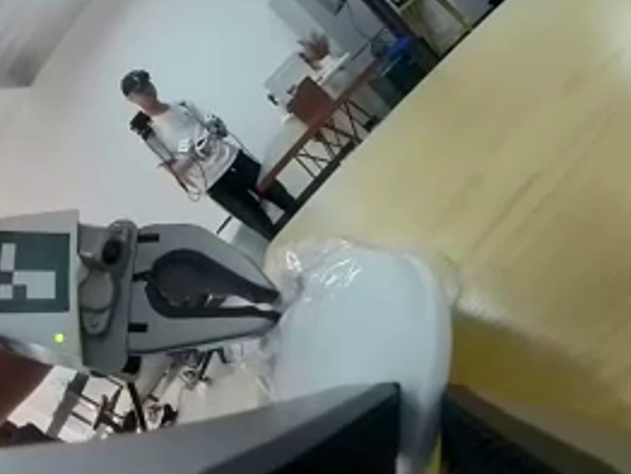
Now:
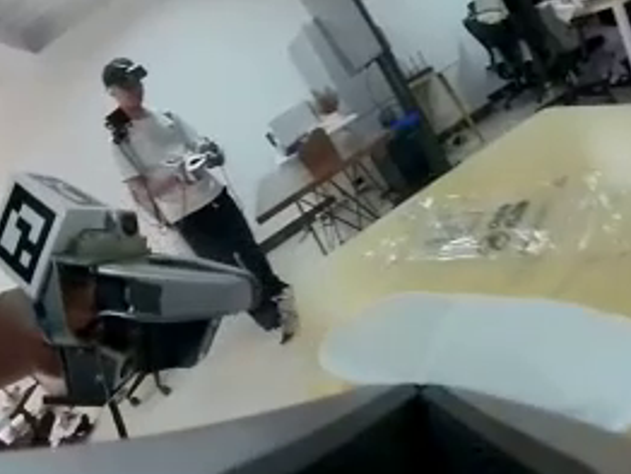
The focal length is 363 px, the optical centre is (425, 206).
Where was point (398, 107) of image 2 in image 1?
[388, 34]
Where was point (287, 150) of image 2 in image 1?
[287, 106]
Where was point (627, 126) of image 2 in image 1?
out of view
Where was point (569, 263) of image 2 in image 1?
[521, 182]
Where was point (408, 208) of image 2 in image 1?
[371, 142]
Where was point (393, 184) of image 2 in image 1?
hidden
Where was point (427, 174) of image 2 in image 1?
hidden
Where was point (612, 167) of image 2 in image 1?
[586, 38]
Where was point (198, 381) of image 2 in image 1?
hidden
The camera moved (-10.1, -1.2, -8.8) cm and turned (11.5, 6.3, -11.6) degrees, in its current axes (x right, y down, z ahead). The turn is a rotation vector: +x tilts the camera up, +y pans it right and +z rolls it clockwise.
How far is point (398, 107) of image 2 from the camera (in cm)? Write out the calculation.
Match in image 1: (388, 34)
Lens distortion: too large to triangulate
Depth ≈ 224.4 cm
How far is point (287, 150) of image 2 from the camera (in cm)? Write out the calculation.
Match in image 1: (287, 106)
Lens distortion: too large to triangulate
Depth ≈ 232.3 cm
